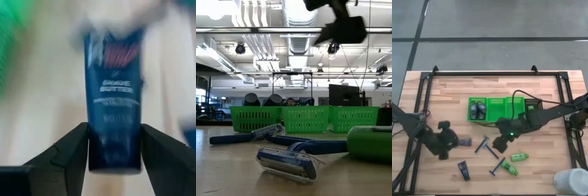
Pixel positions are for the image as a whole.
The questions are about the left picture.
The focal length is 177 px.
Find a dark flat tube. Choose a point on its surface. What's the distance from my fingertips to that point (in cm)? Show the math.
Where the fingertips would meet: pixel (114, 130), depth ~ 11.0 cm
Dark flat tube: pixel (114, 103), depth ~ 9.2 cm
Forward = object depth - fingertip depth = 9.2 - 11.0 = -1.8 cm
Right of the fingertips ~ -0.2 cm
Down from the fingertips ~ -1.7 cm
Total distance = sqrt(forward**2 + right**2 + down**2) = sqrt((-1.8)**2 + (-0.2)**2 + (-1.7)**2) = 2.5 cm
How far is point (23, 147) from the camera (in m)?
0.205
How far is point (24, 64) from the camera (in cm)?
24.1
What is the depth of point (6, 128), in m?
0.213
